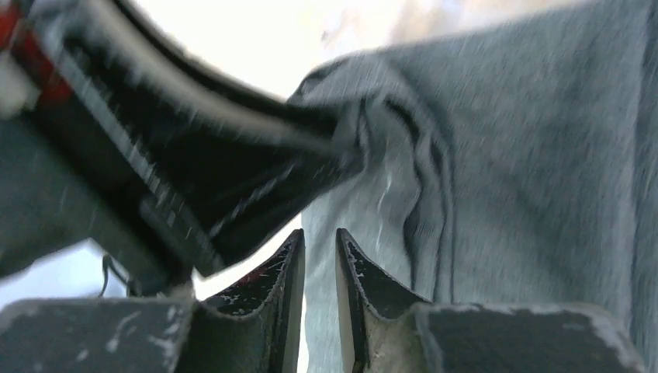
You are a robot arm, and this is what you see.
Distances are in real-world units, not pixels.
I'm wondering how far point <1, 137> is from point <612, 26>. around 0.159 m
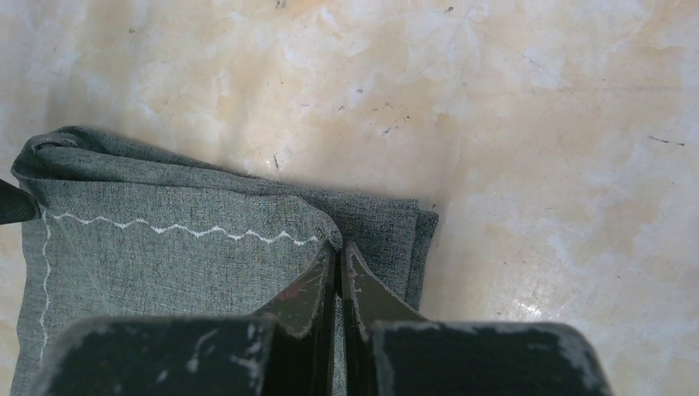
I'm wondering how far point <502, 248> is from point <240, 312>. around 0.131 m
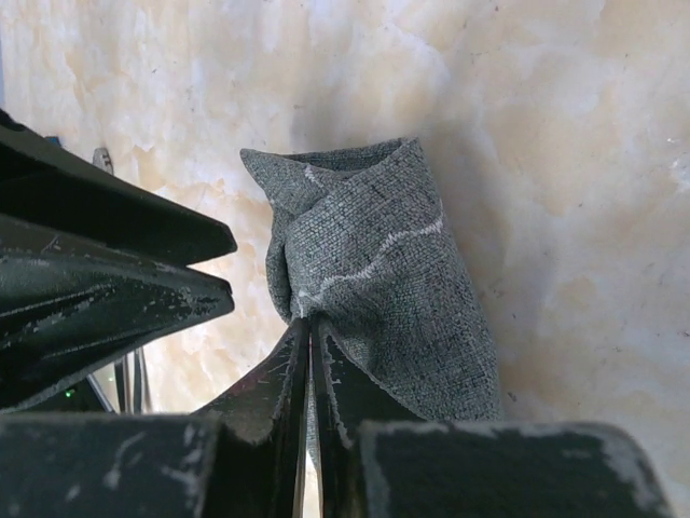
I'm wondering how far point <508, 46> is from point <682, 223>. around 0.061 m
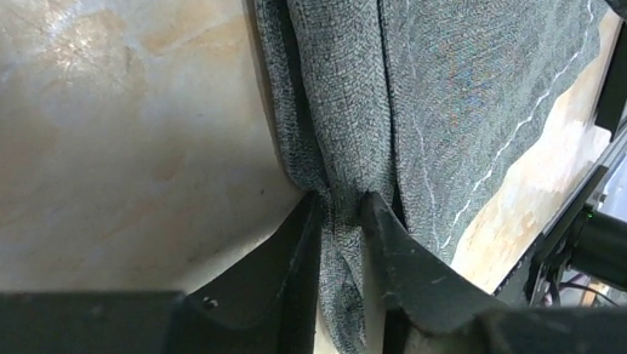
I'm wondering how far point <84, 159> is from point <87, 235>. around 0.016 m
